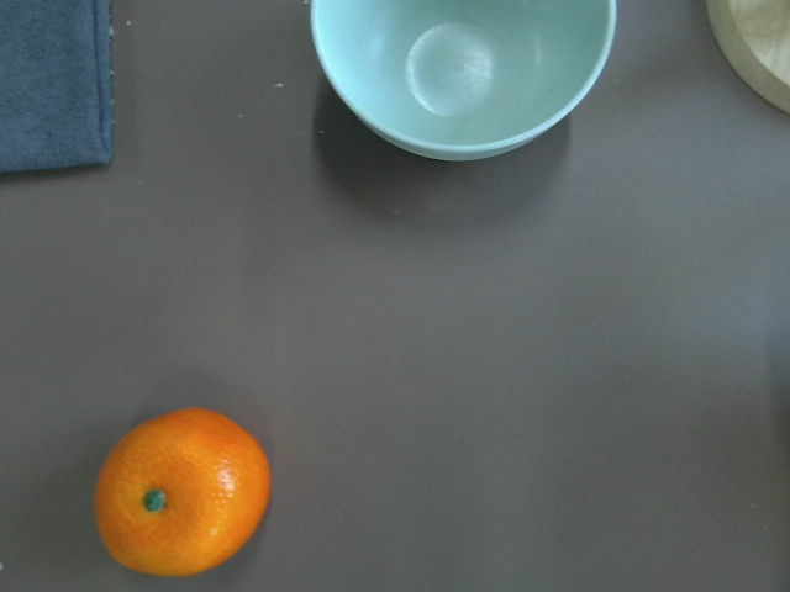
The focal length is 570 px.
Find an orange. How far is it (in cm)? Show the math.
Position in the image: (182, 487)
Endpoints: (95, 492), (269, 492)
Size in the image = 269 - 95 = 174 px
Physical size ≈ 7.3 cm
Distance = focal length × physical size / size in the image = 570 × 7.3 / 174 = 23.9 cm
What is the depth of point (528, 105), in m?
0.29
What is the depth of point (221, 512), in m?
0.24
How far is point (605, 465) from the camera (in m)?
0.28
